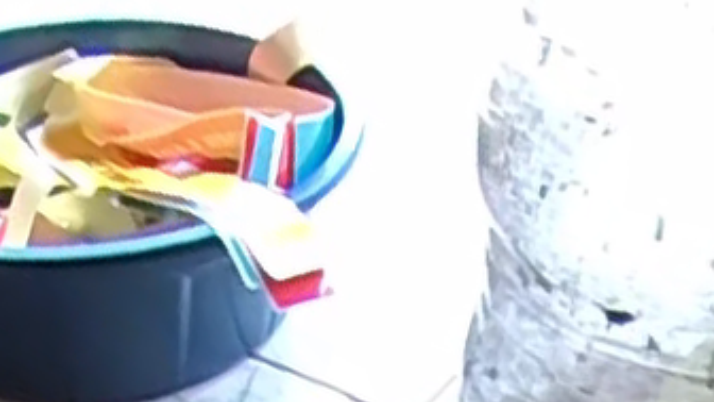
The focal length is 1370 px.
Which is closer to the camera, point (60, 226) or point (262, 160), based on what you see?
point (262, 160)

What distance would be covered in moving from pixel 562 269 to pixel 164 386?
0.348 m

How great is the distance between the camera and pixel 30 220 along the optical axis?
89.0cm

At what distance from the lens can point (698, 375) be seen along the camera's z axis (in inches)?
23.70

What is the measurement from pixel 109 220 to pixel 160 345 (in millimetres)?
129

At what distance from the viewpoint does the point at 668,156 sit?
558mm

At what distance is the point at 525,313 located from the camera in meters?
0.649

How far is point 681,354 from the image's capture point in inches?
23.58

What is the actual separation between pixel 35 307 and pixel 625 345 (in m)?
0.358

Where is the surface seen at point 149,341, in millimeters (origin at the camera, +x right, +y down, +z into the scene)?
(-127, 86, 835)

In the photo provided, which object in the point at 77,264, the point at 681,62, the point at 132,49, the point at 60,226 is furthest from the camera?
the point at 132,49

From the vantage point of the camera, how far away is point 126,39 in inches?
41.49

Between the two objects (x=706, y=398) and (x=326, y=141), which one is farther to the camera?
(x=326, y=141)

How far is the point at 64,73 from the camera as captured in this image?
102.3 cm

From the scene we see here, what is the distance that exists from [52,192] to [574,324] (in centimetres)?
45.8

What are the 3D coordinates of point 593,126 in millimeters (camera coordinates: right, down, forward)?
(100, -31, 577)

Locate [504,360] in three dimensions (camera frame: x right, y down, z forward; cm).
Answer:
(7.3, 7.9, 67.4)

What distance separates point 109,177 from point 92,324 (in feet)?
0.594

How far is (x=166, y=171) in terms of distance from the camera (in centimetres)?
96.0

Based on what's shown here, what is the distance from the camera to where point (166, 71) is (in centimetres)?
100.9

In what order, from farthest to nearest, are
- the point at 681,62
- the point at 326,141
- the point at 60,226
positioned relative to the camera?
the point at 60,226, the point at 326,141, the point at 681,62

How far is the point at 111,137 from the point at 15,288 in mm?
266

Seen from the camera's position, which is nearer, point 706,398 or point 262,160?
point 706,398
